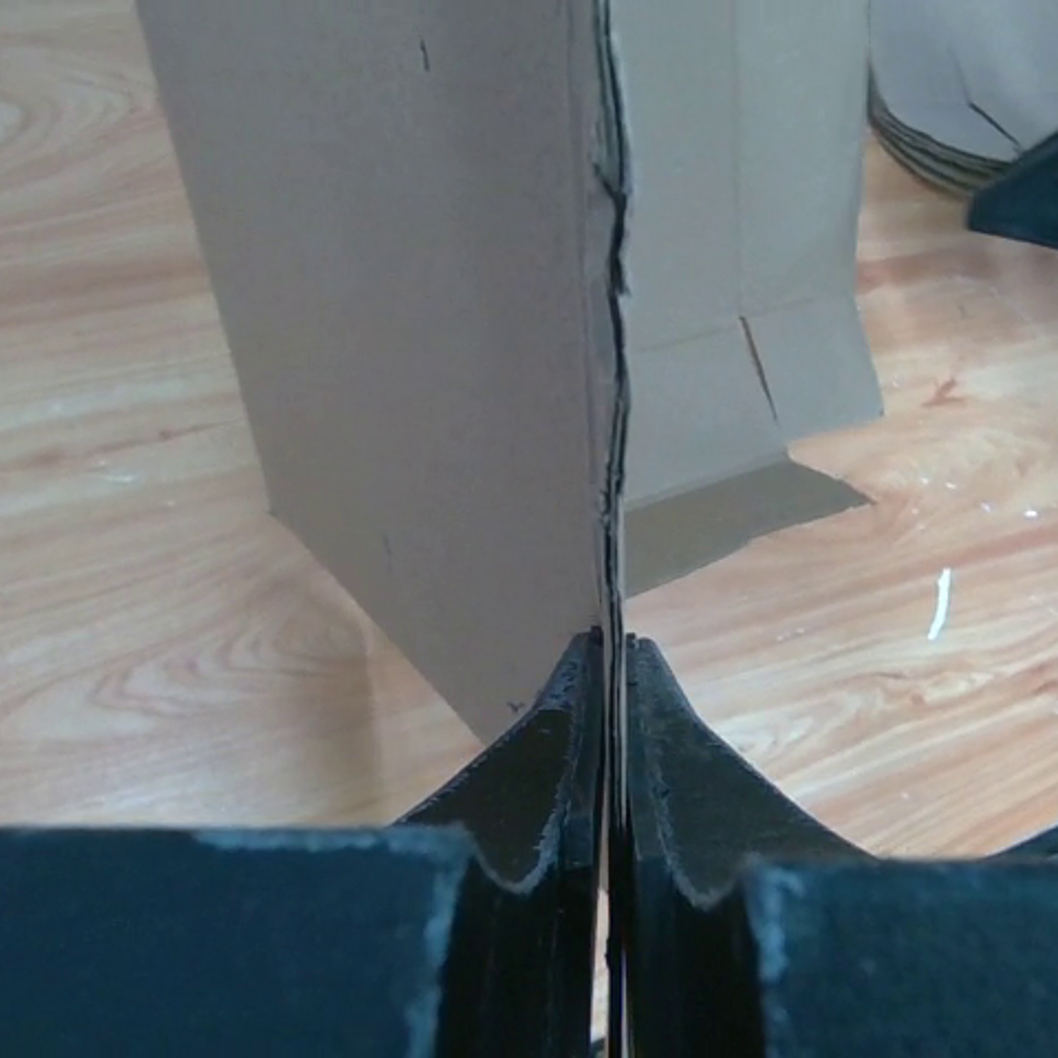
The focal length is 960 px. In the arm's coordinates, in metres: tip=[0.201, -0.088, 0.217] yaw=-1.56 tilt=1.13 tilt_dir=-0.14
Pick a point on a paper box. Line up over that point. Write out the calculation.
Paper box: at (673, 274)
Spot straight below the gripper: (439, 701)
Gap right in the picture ≈ 0.085 m
Gap up in the picture ≈ 0.176 m
Picture right, in the arm's axes = (cos(yaw), sin(yaw)) = (cos(-1.56), sin(-1.56)) = (0.011, -1.000)
Picture up, in the arm's axes = (-sin(yaw), cos(yaw)) = (1.000, 0.011)
Move = gap right × picture right + gap up × picture up = 0.085 × (0.011, -1.000) + 0.176 × (1.000, 0.011) = (0.177, -0.083) m
Goal = tip + move = (0.201, -0.088) + (0.177, -0.083) = (0.378, -0.171) m
Length of the move = √(0.177² + (-0.083)²) = 0.195 m
Lined up to begin with (within 0.02 m)? 0.195 ≥ 0.02, so no
